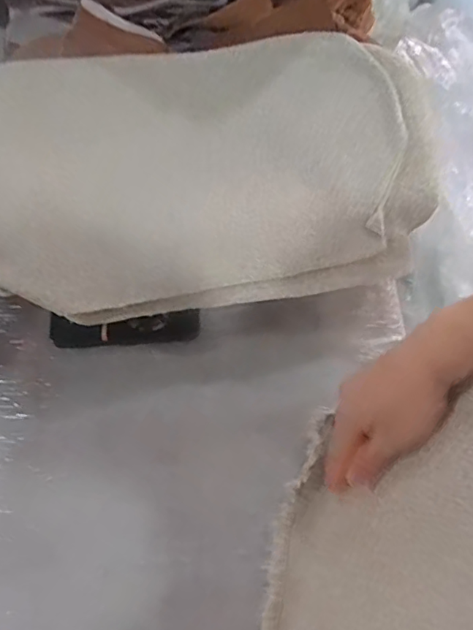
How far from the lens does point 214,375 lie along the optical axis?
58.6 centimetres

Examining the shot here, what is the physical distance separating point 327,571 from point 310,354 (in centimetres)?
22.5

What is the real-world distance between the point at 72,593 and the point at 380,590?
29.4 cm

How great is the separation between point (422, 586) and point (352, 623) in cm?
7.9

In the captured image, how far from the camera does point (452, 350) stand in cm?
40.5

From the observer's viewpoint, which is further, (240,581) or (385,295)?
(385,295)

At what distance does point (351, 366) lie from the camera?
1.929ft

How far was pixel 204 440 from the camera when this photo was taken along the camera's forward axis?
55.4 centimetres

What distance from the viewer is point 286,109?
57.9cm

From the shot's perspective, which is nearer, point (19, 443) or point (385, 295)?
point (19, 443)

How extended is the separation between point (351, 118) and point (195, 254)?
8.17 inches

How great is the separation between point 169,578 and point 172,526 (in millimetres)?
49

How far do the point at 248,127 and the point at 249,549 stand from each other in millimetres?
427

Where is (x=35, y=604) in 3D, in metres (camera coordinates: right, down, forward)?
(-0.195, 0.280, 0.495)

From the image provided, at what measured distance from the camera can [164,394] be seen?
58.0 cm

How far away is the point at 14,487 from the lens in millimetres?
542

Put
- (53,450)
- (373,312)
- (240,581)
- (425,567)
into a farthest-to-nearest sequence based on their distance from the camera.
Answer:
(373,312) > (53,450) > (240,581) > (425,567)

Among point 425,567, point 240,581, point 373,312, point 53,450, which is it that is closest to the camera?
point 425,567

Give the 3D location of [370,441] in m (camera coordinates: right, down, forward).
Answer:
(0.112, 0.107, 0.441)

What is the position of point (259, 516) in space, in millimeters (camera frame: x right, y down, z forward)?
(22, 202, 520)

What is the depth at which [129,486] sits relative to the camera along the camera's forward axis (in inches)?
20.95

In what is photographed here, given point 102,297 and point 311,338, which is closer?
point 102,297

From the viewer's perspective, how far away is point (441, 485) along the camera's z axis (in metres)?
0.409
